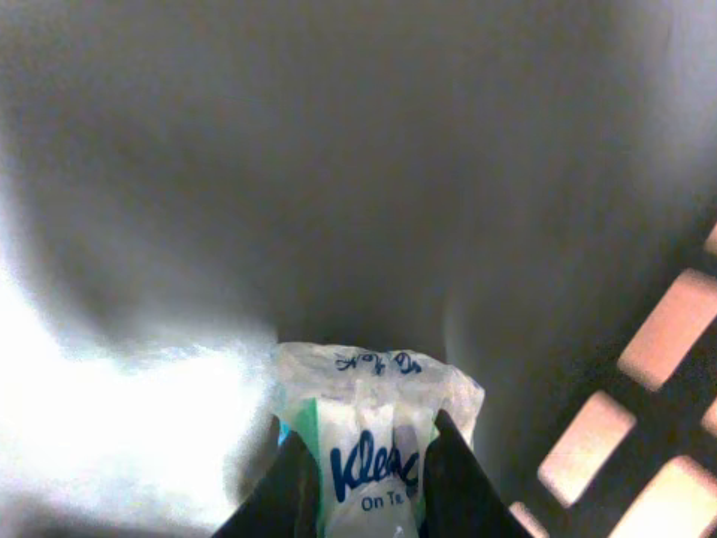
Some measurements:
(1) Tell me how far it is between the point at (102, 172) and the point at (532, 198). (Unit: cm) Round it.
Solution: Around 9 centimetres
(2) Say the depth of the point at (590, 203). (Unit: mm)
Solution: Around 122 millimetres
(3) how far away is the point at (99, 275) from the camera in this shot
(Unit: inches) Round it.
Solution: Around 4 inches
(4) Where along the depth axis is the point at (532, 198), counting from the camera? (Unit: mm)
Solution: Around 117 millimetres
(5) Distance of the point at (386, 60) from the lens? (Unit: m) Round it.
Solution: Around 0.10 metres
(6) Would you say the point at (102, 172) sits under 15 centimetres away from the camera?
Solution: Yes
